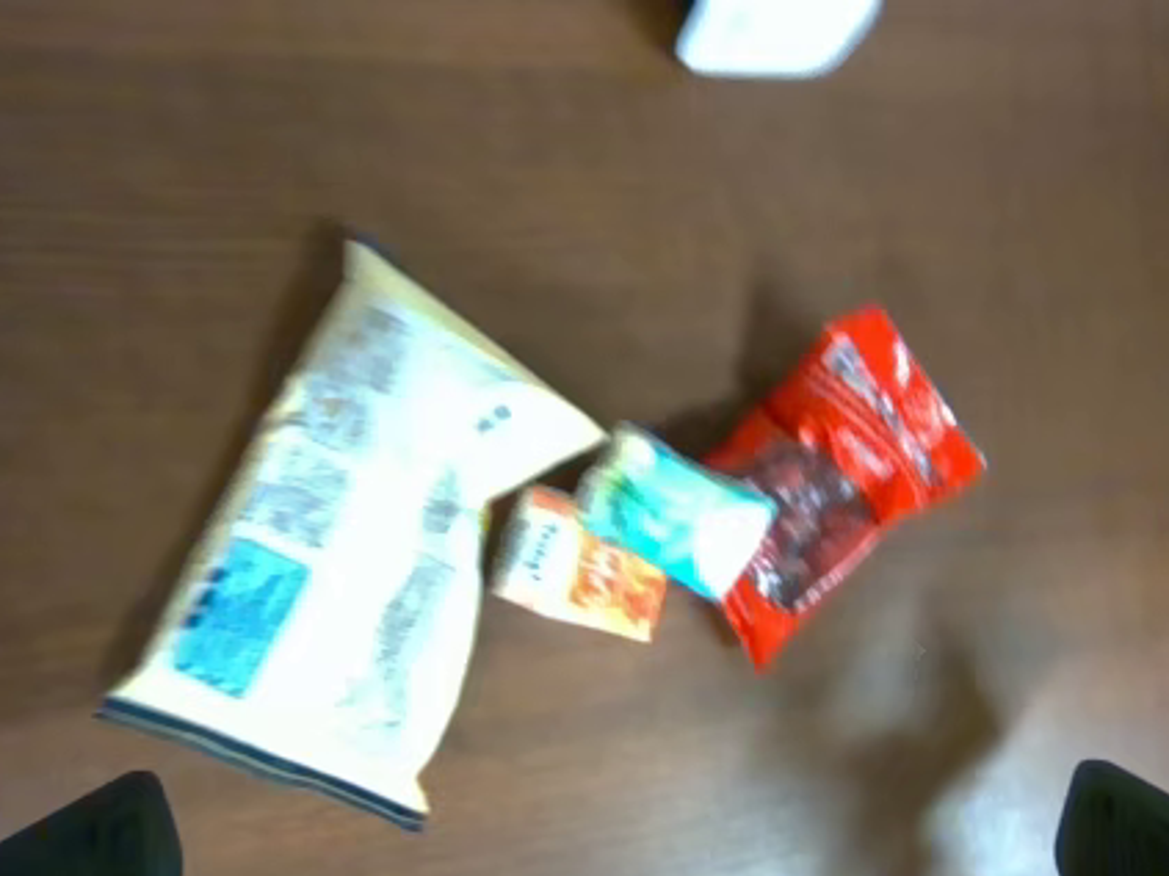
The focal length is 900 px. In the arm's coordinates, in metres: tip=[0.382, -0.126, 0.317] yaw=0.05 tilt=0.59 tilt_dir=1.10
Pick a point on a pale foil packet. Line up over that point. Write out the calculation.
Pale foil packet: pixel (305, 659)
Where the gripper would land: (402, 609)
Offset right in the picture ≈ -0.037 m
Offset up in the picture ≈ -0.021 m
Picture right, in the arm's axes = (cos(yaw), sin(yaw)) = (cos(0.05), sin(0.05)) = (0.999, 0.050)
Picture up, in the arm's axes = (-sin(yaw), cos(yaw)) = (-0.050, 0.999)
Move = offset right · picture right + offset up · picture up = -0.037 · (0.999, 0.050) + (-0.021) · (-0.050, 0.999) = (-0.036, -0.023) m
Target = tip + move = (0.382, -0.126) + (-0.036, -0.023) = (0.346, -0.149) m
Length of the move = √((-0.036)² + (-0.023)²) = 0.043 m
Lined up to begin with (within 0.02 m)? 0.043 ≥ 0.02, so no
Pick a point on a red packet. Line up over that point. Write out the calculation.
Red packet: pixel (852, 446)
Where the gripper would land: (402, 609)
Offset right in the picture ≈ 0.213 m
Offset up in the picture ≈ 0.075 m
Picture right, in the arm's axes = (cos(yaw), sin(yaw)) = (cos(0.05), sin(0.05)) = (0.999, 0.050)
Picture up, in the arm's axes = (-sin(yaw), cos(yaw)) = (-0.050, 0.999)
Move = offset right · picture right + offset up · picture up = 0.213 · (0.999, 0.050) + 0.075 · (-0.050, 0.999) = (0.209, 0.086) m
Target = tip + move = (0.382, -0.126) + (0.209, 0.086) = (0.591, -0.040) m
Length of the move = √(0.209² + 0.086²) = 0.226 m
Lined up to begin with (within 0.02 m)? 0.226 ≥ 0.02, so no
